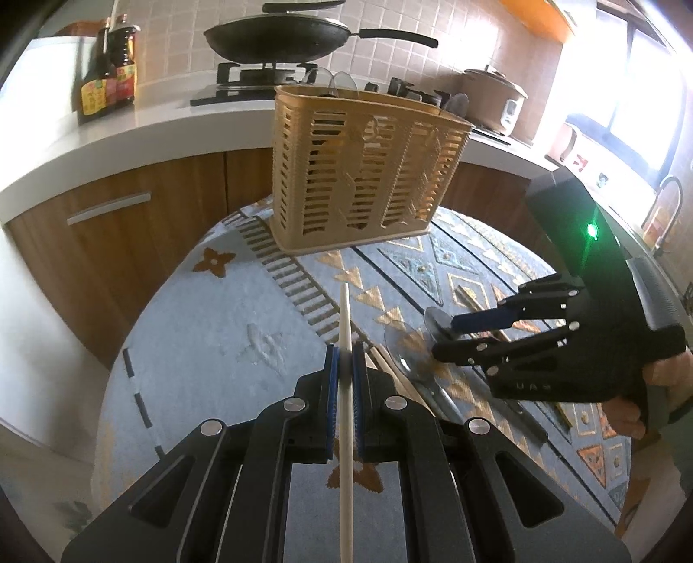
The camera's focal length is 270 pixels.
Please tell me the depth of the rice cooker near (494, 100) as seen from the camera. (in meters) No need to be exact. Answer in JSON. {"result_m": 0.70}
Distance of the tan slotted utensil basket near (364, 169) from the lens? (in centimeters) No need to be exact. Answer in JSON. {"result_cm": 21}
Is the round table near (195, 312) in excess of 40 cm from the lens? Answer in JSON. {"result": false}
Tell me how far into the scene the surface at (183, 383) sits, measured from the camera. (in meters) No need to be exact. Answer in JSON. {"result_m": 0.15}
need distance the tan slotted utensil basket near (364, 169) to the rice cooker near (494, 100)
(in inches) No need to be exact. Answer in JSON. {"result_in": 37}
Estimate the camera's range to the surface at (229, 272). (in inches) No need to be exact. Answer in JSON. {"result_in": 9}
